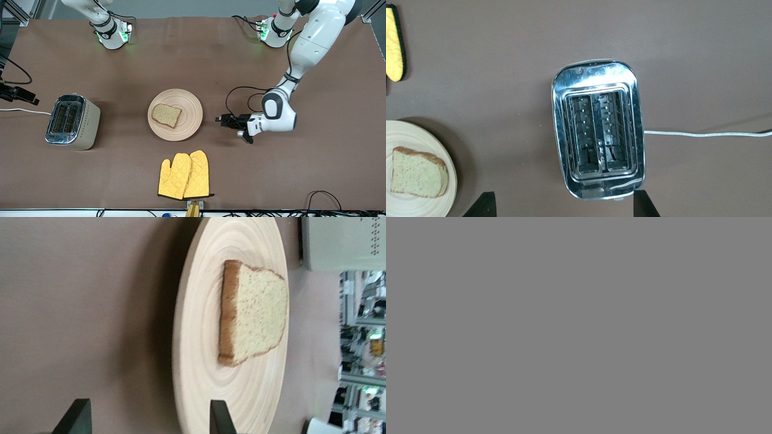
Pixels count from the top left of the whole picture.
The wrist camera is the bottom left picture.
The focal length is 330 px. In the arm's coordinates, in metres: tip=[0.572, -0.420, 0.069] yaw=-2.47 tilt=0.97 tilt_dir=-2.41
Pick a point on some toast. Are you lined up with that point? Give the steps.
Toast: at (253, 312)
Spot straight below the gripper: (57, 401)
Offset right in the image ~ 0.249 m
Offset up in the image ~ 0.042 m
Image right, in the arm's axes = (cos(yaw), sin(yaw)) = (cos(-2.47), sin(-2.47)) = (-0.783, -0.622)
Image up, in the arm's axes = (-sin(yaw), cos(yaw)) = (0.622, -0.783)
Move = offset right * image right + offset up * image up = 0.249 * (-0.783, -0.622) + 0.042 * (0.622, -0.783) = (-0.169, -0.188) m
New position = tip + move = (0.572, -0.420) + (-0.169, -0.188) = (0.403, -0.608) m
Distance to move = sqrt((-0.169)**2 + (-0.188)**2) = 0.253 m
Lined up (within 0.02 m)? 0.253 >= 0.02, so no
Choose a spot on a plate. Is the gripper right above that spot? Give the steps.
Plate: at (194, 351)
Spot straight below the gripper: (57, 401)
Offset right in the image ~ 0.140 m
Offset up in the image ~ 0.011 m
Image right, in the arm's axes = (cos(yaw), sin(yaw)) = (cos(-2.47), sin(-2.47)) = (-0.783, -0.622)
Image up, in the arm's axes = (-sin(yaw), cos(yaw)) = (0.622, -0.783)
Move = offset right * image right + offset up * image up = 0.140 * (-0.783, -0.622) + 0.011 * (0.622, -0.783) = (-0.103, -0.096) m
New position = tip + move = (0.572, -0.420) + (-0.103, -0.096) = (0.469, -0.516) m
Distance to move = sqrt((-0.103)**2 + (-0.096)**2) = 0.141 m
Lined up (within 0.02 m)? 0.141 >= 0.02, so no
